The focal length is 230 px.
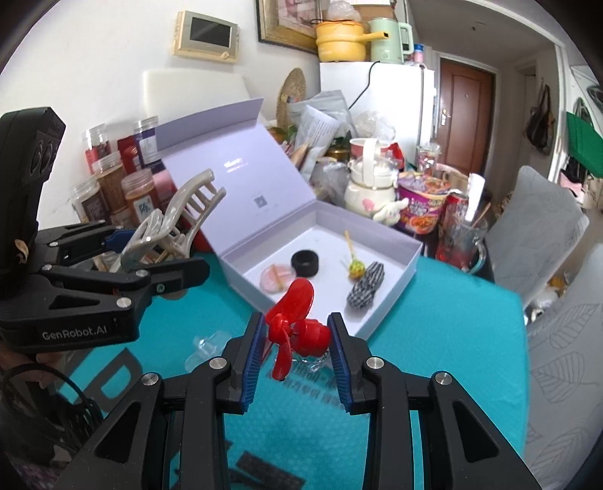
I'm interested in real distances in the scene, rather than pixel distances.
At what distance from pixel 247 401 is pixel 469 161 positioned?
404.4cm

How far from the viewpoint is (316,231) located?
458 mm

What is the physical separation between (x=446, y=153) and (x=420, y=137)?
9.653 ft

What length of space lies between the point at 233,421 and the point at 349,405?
0.685ft

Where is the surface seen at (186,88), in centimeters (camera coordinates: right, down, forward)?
(-28.7, -44.2, 43.7)

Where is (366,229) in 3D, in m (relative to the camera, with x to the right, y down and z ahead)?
(0.122, -0.048, 0.392)

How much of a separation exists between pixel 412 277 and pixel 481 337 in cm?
15.4

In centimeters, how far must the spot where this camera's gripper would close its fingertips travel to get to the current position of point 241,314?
21.3

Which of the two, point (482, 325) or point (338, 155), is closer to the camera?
point (482, 325)

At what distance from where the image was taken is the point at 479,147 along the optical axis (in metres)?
2.417

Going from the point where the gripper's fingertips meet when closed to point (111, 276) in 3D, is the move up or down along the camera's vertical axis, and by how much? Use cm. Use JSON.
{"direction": "up", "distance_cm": 2.7}

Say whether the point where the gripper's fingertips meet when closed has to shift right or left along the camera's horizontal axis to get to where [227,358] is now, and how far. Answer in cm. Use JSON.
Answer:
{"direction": "left", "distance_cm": 2.7}

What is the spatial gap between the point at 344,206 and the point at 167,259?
0.388m

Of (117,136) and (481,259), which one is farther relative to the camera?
(117,136)

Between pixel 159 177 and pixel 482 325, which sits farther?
pixel 159 177

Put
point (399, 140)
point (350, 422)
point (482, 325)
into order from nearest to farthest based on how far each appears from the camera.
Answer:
1. point (350, 422)
2. point (482, 325)
3. point (399, 140)

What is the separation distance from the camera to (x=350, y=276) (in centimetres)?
34.8

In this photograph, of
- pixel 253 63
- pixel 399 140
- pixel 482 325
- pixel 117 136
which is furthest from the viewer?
pixel 399 140

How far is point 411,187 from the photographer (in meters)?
0.421

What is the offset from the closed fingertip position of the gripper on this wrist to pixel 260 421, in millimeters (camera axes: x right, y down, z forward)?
(-40, 140, 73)

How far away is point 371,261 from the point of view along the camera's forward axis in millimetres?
381

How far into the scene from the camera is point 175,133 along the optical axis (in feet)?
1.033

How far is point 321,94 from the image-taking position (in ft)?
1.703

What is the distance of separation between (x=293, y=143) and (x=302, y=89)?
24.9 cm

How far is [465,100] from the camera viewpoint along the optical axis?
2.152 meters

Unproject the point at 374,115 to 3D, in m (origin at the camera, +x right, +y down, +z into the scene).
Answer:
(0.248, -0.450, 0.607)

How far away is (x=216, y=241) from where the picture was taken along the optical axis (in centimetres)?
33.6
